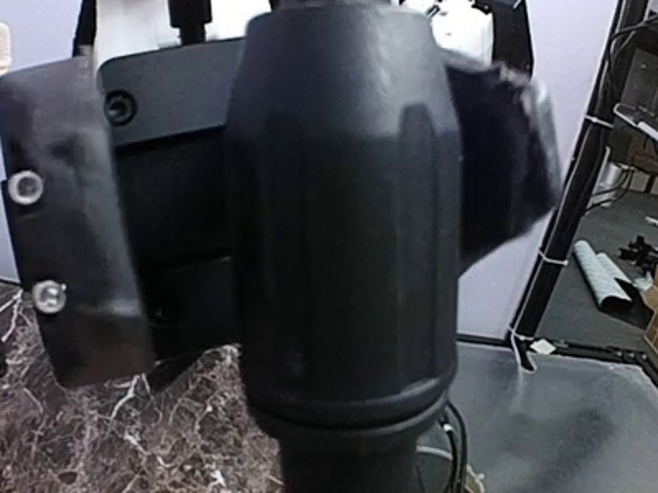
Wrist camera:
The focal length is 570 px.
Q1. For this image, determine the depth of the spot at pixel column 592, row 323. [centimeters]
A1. Somewhere near 285.8 cm.

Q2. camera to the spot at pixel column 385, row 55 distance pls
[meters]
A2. About 0.049 m.

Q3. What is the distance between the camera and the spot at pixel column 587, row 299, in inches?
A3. Roughly 124.7 in from the viewpoint.

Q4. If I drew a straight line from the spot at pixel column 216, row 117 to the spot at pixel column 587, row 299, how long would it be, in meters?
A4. Estimated: 3.453 m.

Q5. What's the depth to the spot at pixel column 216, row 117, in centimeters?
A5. It's roughly 12.1 cm from the lens.

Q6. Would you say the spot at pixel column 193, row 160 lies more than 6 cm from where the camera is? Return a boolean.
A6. True

